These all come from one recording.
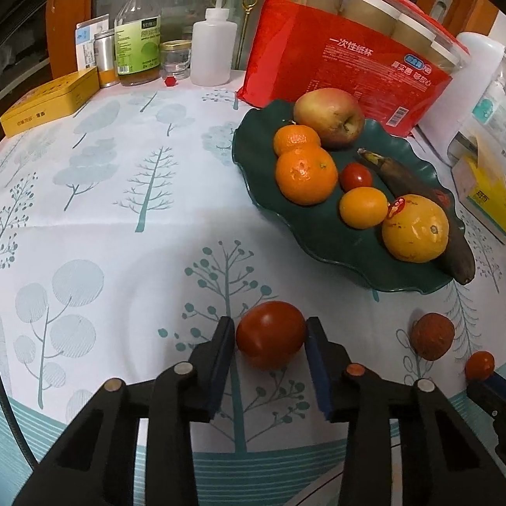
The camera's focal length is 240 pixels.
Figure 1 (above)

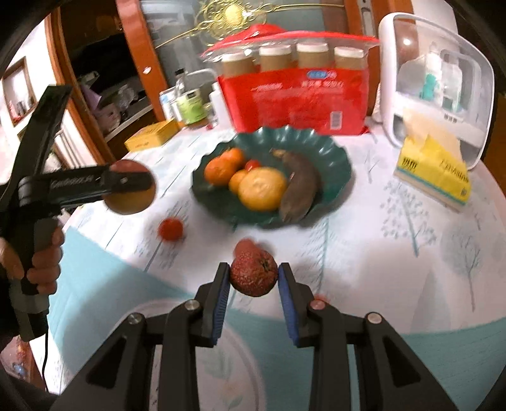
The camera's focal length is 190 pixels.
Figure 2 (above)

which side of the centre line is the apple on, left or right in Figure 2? Left
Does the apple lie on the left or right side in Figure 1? Right
